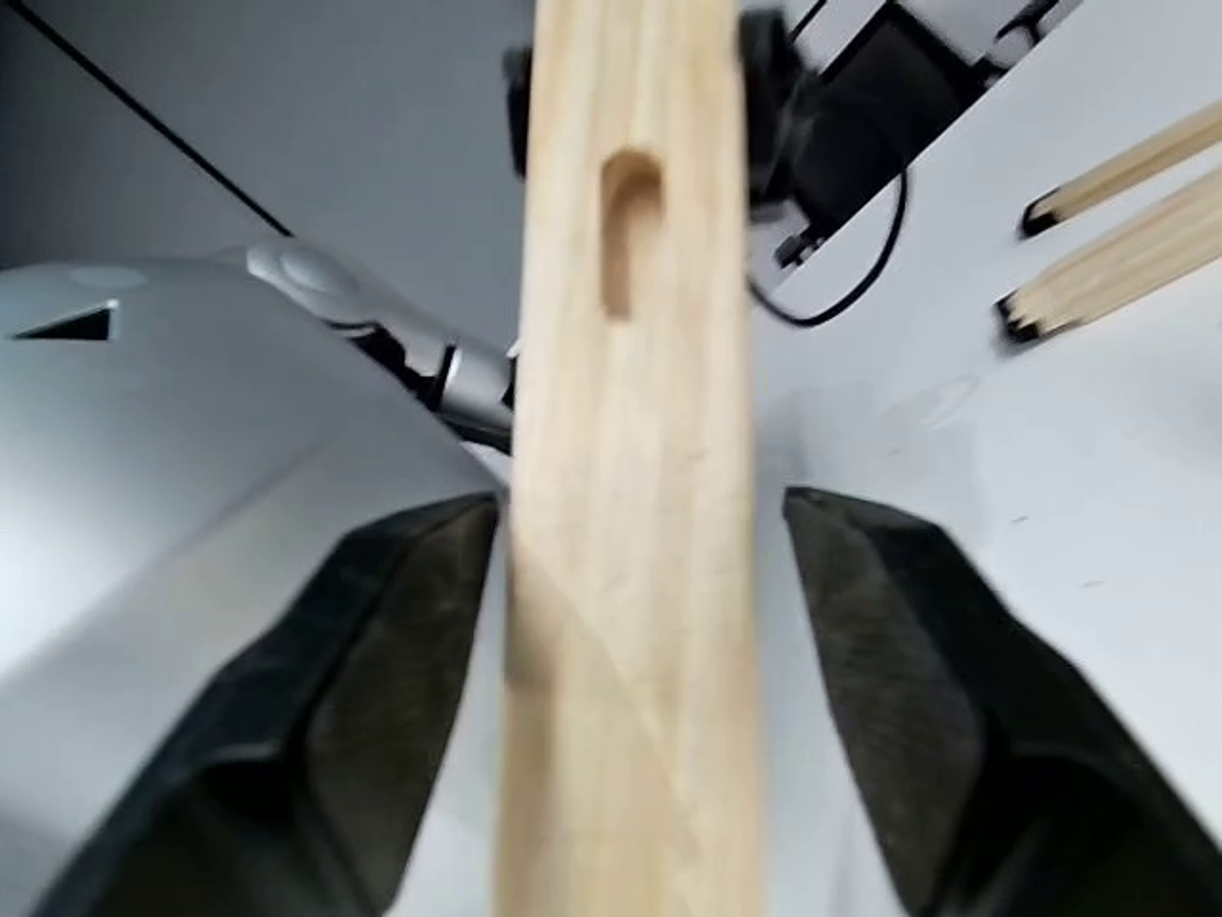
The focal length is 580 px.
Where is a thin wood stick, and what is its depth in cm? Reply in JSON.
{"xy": [631, 778], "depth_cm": 8.2}
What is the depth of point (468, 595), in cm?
8.9
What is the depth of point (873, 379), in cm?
39.2
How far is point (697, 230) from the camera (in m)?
0.101
